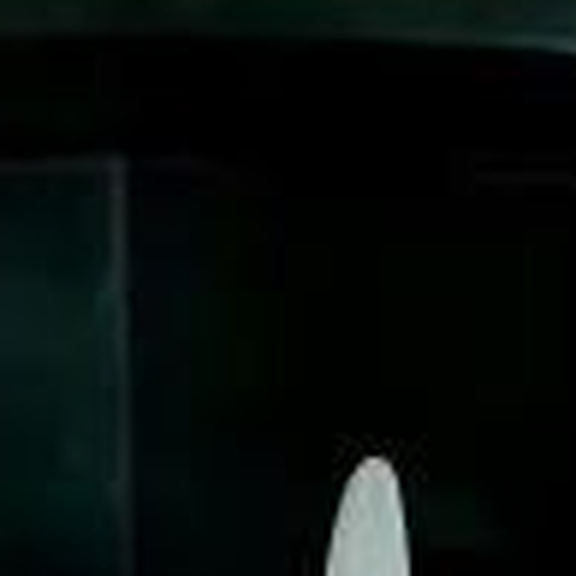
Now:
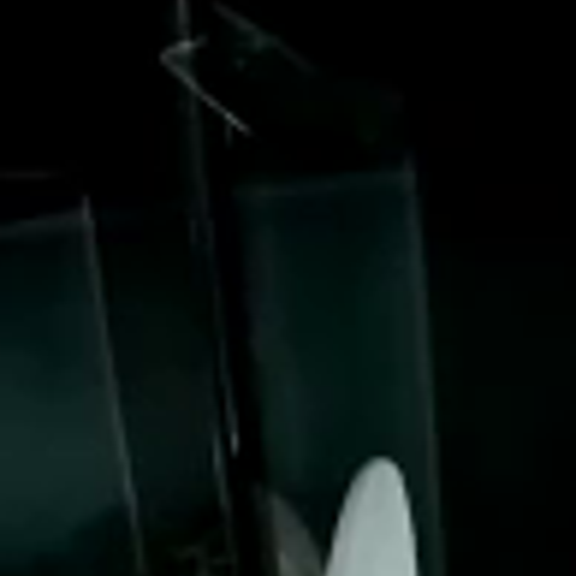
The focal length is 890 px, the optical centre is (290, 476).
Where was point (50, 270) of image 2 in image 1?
out of view
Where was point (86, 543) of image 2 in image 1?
out of view
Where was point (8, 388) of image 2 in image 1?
out of view
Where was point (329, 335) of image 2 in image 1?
out of view
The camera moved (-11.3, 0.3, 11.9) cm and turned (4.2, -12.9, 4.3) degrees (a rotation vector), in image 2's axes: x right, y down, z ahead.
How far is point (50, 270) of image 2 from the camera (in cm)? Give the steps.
Same point in image 1: out of view, so can't triangulate
Estimated depth ≈ 38.4 cm
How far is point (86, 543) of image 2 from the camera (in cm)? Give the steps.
Same point in image 1: out of view, so can't triangulate
Estimated depth ≈ 41.2 cm
